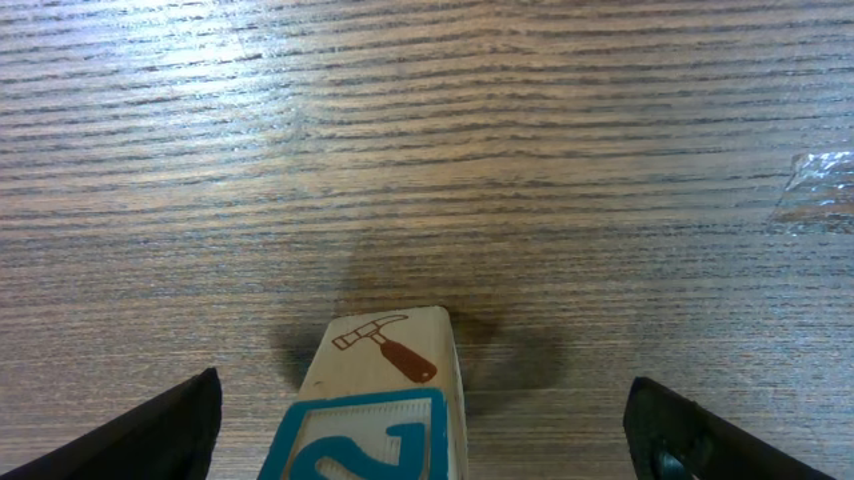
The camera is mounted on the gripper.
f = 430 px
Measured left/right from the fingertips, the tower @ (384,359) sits 0.3in left.
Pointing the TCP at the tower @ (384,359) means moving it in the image up.
